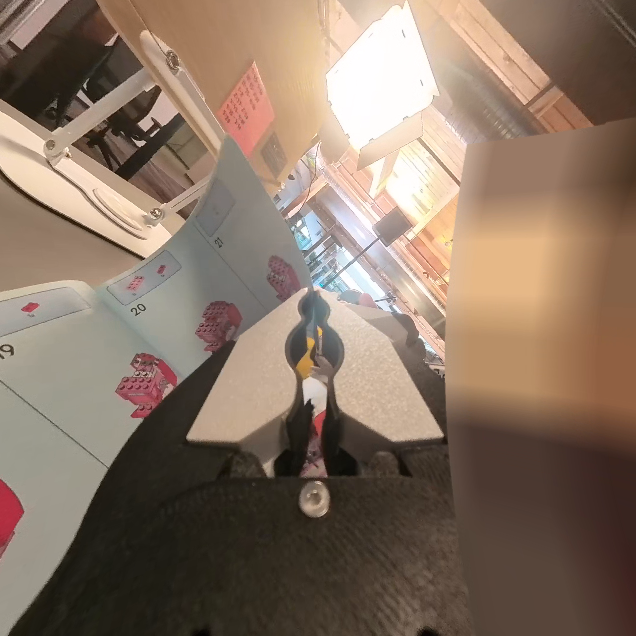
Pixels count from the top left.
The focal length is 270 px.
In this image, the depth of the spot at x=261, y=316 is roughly 18.4 centimeters.
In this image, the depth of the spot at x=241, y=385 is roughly 7.8 centimeters.
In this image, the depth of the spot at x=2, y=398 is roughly 10.9 centimeters.
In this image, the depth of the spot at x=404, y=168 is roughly 482.9 centimeters.
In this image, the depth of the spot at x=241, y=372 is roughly 8.3 centimeters.
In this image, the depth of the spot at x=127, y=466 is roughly 5.9 centimeters.
